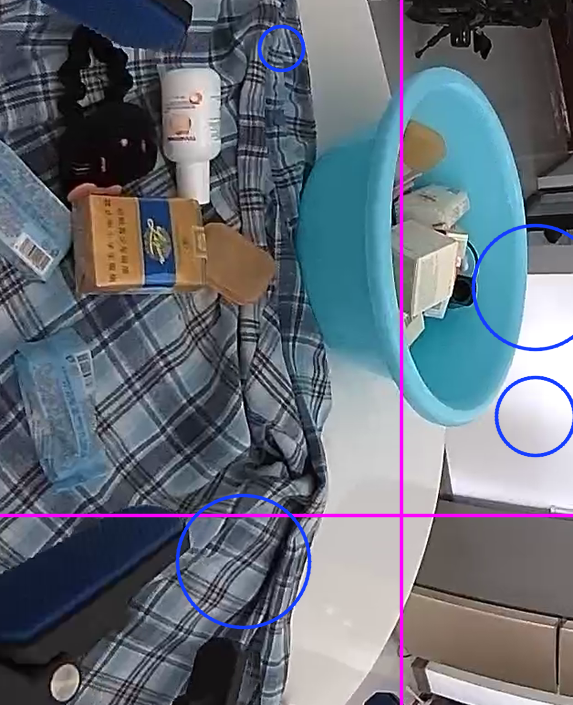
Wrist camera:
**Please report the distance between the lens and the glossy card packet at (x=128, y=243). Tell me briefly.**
Depth: 299 millimetres.

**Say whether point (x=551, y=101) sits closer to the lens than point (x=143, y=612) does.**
no

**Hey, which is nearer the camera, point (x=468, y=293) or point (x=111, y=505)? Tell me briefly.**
Point (x=111, y=505), I think.

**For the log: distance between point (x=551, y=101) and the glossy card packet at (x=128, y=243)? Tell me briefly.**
Roughly 3959 millimetres.

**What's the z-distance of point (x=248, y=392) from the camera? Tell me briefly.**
Depth: 397 millimetres.

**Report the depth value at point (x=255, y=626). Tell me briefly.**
Approximately 412 millimetres.

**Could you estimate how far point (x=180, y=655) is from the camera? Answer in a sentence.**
It's about 386 millimetres away.

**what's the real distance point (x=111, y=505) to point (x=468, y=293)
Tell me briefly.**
Around 393 millimetres, point to point.

